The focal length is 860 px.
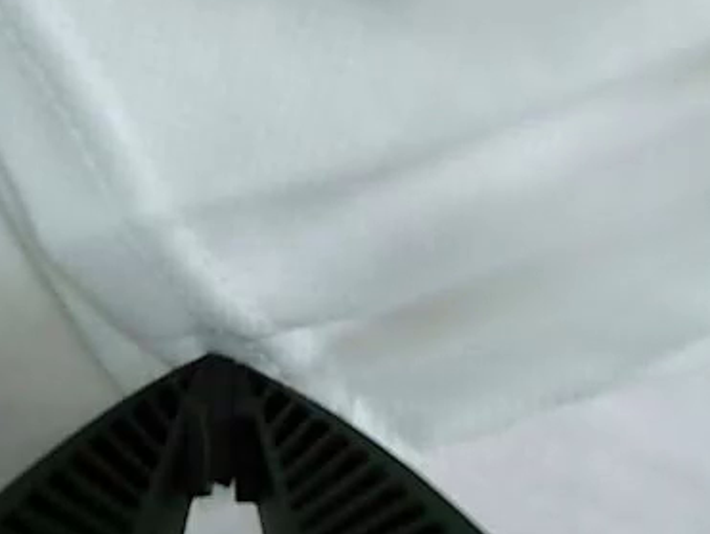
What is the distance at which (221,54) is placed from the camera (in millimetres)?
116

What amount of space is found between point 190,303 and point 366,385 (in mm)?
38

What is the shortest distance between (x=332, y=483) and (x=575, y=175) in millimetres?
57

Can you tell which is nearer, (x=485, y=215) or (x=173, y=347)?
(x=485, y=215)

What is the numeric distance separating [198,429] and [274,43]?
0.201 ft

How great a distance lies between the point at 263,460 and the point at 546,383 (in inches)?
1.81

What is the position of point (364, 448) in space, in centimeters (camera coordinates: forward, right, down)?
(12.9, 0.1, 2.7)

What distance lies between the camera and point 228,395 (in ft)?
0.473

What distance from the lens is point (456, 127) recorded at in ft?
0.406

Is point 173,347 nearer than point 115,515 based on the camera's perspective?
No

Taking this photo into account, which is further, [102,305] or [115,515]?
[102,305]

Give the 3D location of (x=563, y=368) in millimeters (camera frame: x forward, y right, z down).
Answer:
(138, 32, 16)

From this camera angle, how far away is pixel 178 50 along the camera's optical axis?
11.6 centimetres

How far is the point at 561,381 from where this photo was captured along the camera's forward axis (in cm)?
13.9

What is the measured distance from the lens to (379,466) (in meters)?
0.127

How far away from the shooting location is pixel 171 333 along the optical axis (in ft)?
0.503

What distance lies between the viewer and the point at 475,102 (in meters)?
0.123

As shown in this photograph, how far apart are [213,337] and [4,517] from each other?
0.053 m

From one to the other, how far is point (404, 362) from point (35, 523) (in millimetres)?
75

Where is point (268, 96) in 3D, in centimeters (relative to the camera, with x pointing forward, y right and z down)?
(11.9, -1.2, -2.4)

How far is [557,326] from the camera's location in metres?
0.137
